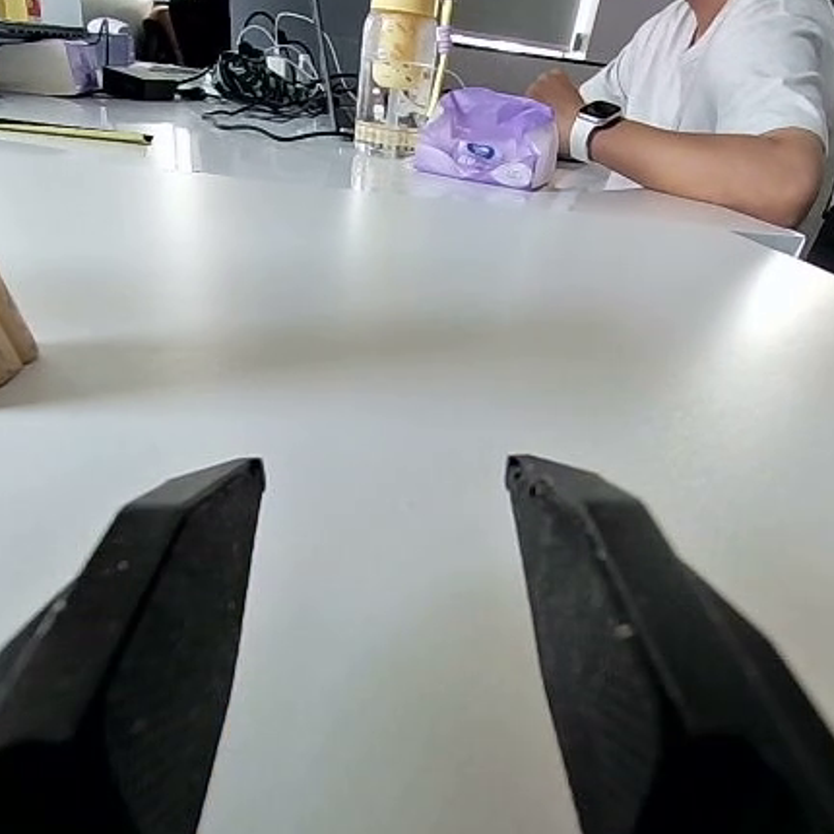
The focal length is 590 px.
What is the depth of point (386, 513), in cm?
16.2
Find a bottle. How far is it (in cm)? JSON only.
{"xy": [396, 39], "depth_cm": 62.2}
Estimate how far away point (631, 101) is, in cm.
91.9
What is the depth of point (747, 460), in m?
0.21
